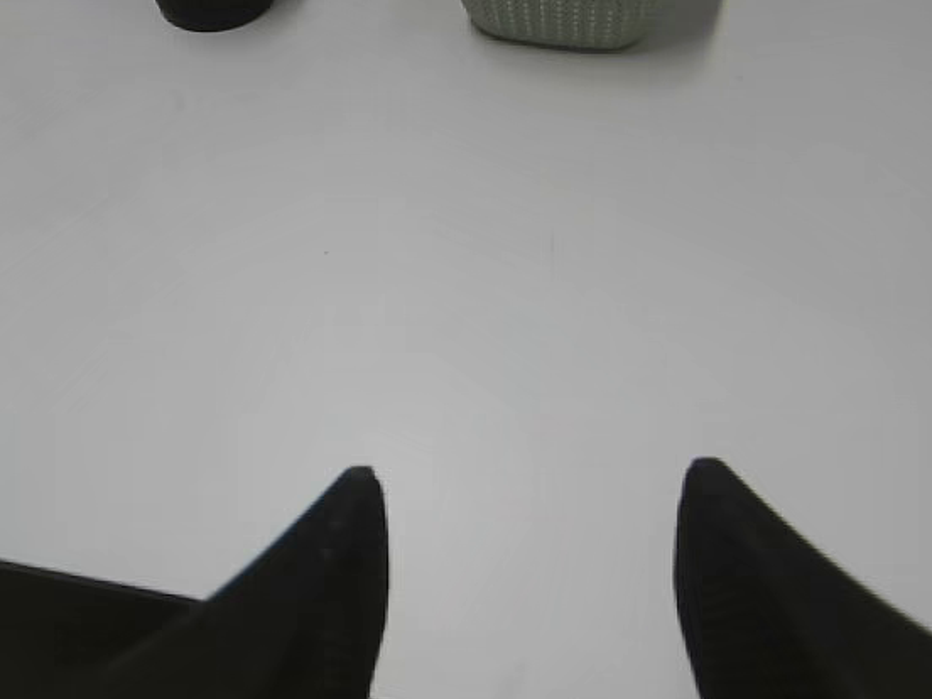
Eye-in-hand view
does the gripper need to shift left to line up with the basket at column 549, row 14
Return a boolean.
False
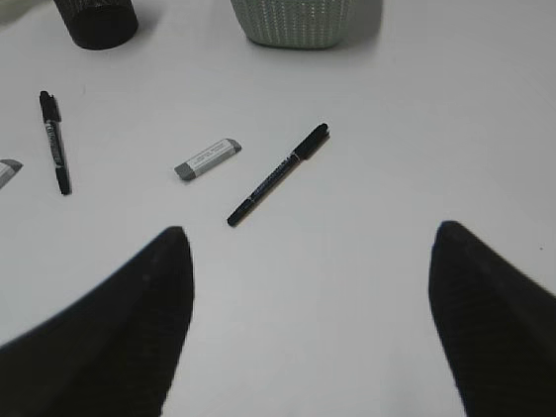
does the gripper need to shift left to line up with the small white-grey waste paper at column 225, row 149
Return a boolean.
True
